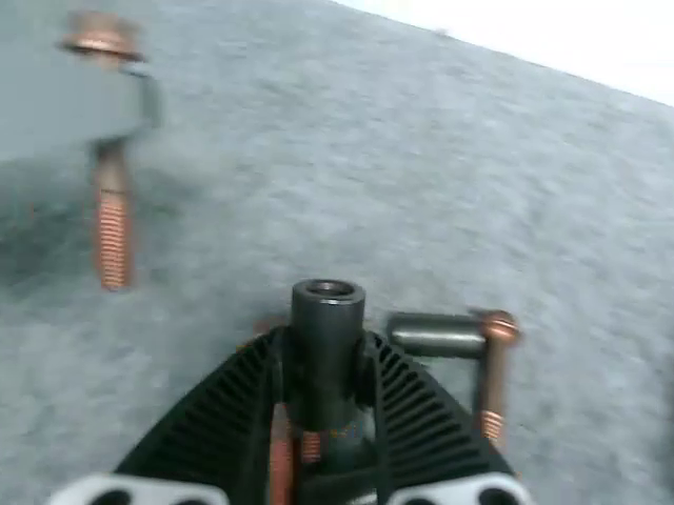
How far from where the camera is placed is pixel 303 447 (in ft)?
0.54

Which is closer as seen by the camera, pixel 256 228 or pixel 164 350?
pixel 164 350

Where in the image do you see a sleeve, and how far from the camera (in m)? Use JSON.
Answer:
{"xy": [328, 312], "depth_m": 0.116}

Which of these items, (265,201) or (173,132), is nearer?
(265,201)

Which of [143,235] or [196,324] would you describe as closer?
[196,324]

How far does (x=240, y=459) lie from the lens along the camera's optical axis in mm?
83

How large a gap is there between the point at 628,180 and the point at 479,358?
0.572 feet

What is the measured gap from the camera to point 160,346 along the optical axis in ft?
0.63

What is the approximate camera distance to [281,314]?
0.672 ft

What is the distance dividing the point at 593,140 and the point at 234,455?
31.6 centimetres

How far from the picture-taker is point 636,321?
0.21m

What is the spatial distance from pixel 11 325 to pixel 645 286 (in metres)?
0.28

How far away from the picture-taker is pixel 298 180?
0.27 m

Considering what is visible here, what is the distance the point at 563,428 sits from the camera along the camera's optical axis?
17.8cm

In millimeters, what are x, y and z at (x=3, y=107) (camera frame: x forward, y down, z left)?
(82, -25, 60)

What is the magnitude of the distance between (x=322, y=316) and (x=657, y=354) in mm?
165

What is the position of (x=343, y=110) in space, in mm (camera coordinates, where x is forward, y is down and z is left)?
(323, -97, 4)

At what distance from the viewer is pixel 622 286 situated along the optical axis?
0.749 feet
